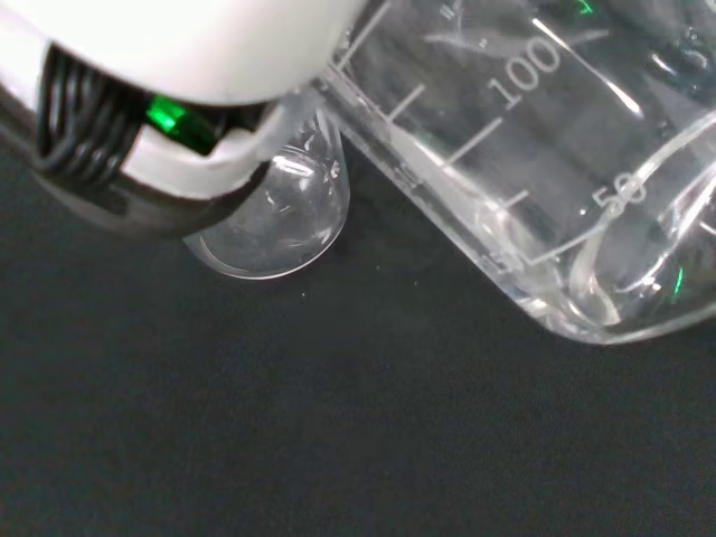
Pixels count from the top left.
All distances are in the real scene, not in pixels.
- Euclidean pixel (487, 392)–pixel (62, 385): 0.143 meters
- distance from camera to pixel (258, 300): 0.241 meters
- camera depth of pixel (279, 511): 0.209 meters
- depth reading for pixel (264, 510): 0.209 meters
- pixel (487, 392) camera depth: 0.219 meters
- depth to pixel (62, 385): 0.234 meters
